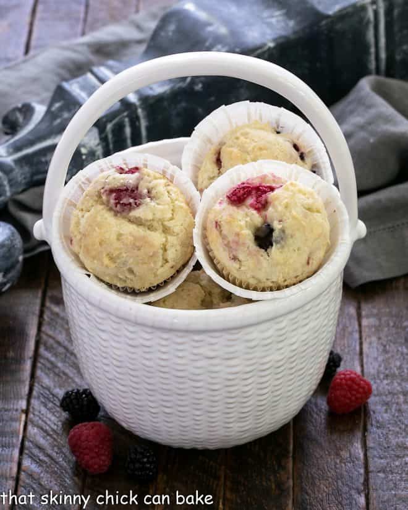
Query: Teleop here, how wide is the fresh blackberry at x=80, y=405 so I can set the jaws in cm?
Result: ~1.9 centimetres
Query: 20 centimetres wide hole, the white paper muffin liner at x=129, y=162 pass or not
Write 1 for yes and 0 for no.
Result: 1
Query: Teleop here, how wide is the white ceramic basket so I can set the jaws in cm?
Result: ~14.0 centimetres
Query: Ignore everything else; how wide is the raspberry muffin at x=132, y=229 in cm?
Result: ~6.1 centimetres
